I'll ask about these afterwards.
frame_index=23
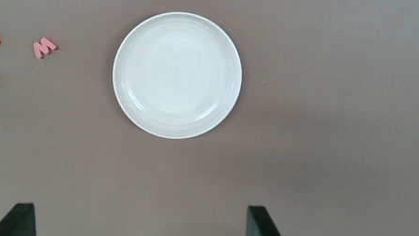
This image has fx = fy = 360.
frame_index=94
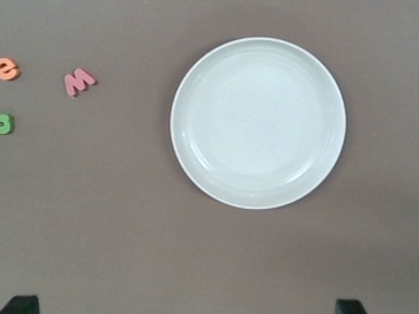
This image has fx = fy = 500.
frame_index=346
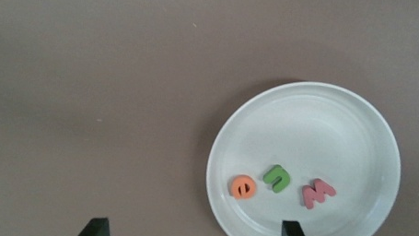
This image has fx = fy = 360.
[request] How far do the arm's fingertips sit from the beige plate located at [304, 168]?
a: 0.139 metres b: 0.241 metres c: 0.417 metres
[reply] b
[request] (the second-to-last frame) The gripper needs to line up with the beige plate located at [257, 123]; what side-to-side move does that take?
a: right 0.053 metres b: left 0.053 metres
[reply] a
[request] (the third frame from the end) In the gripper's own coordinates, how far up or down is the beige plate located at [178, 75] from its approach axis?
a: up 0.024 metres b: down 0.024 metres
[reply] a
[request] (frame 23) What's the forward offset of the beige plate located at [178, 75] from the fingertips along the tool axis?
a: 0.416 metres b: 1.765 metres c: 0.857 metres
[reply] a
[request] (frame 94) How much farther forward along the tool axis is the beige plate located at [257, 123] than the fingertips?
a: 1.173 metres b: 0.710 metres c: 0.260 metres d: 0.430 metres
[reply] d
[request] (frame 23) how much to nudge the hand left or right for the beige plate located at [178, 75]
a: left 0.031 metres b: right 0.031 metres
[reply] b
